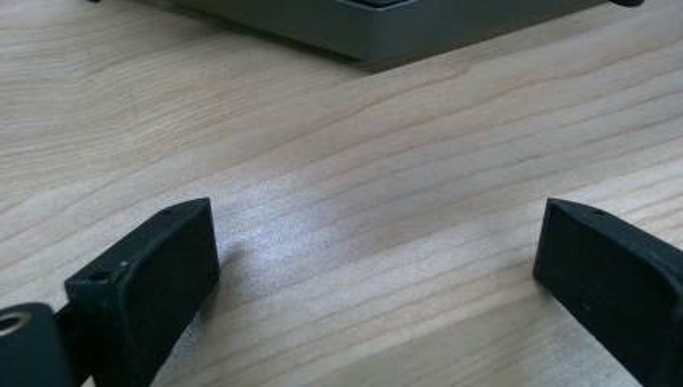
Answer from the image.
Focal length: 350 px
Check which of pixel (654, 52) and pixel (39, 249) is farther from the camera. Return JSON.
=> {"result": "pixel (654, 52)"}
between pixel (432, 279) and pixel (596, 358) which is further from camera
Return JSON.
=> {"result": "pixel (432, 279)"}
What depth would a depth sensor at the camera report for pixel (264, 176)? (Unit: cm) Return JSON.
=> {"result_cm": 14.3}
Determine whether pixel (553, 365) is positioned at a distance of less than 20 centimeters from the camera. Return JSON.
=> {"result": true}
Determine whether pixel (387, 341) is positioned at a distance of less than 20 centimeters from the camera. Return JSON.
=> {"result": true}
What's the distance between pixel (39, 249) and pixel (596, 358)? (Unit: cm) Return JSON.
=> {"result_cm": 18.5}
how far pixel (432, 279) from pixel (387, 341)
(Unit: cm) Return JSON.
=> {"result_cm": 2.6}
